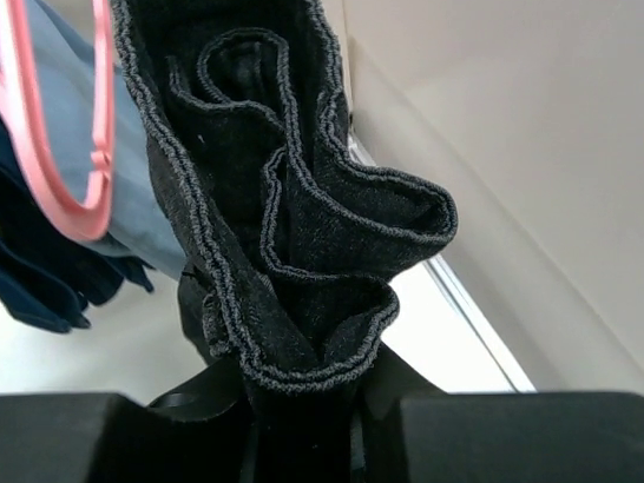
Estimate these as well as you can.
Q1. Of the two, the spot at pixel [123, 366] and the spot at pixel [504, 212], which is closest to the camera?
A1. spot at pixel [504, 212]

Q2. Distance of the spot at pixel [419, 298] from the lens? I need it in millimetres. Roughly is fine.
A2. 587

Q3. Can you tell me which is farther away, the spot at pixel [536, 107] or the spot at pixel [420, 143]?
A3. spot at pixel [420, 143]

